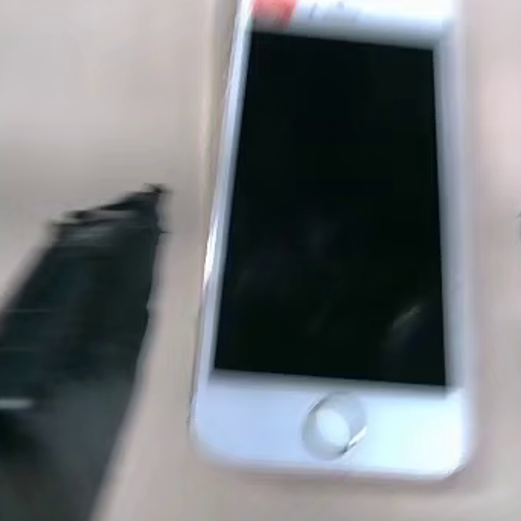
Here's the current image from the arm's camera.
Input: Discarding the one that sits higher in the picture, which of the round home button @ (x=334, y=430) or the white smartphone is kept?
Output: The round home button
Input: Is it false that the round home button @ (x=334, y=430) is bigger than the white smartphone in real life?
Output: Yes
